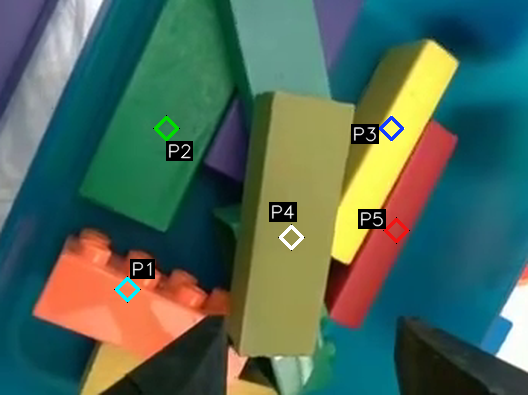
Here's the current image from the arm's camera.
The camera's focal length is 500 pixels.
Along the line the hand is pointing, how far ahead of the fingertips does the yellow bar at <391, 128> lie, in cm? 6.9 cm.
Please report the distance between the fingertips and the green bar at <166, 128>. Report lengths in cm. 8.1 cm.
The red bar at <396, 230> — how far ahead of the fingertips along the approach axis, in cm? 6.8 cm.
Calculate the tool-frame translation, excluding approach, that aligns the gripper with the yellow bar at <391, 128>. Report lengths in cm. Right: 3.1 cm and up: 4.0 cm.
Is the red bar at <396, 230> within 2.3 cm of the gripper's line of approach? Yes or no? No.
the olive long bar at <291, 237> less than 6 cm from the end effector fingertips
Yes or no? Yes.
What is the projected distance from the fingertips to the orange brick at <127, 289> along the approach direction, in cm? 3.1 cm.
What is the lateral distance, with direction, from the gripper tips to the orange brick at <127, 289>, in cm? Left: 4.8 cm.
